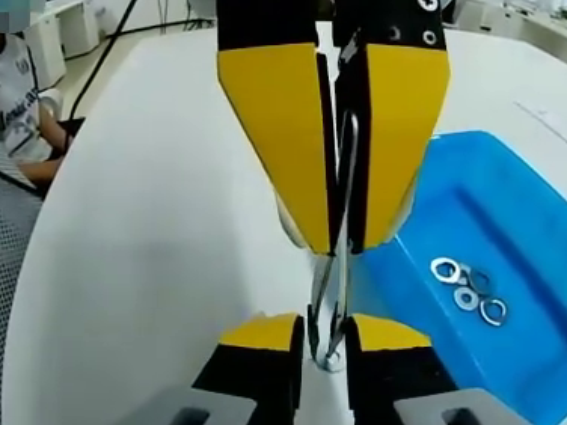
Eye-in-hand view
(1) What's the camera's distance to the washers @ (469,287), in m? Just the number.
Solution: 0.157
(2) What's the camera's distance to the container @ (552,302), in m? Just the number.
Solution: 0.139
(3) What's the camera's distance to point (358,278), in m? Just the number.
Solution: 0.172
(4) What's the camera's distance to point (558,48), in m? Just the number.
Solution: 2.012
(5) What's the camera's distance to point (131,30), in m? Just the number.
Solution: 3.533
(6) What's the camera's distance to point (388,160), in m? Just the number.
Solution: 0.064
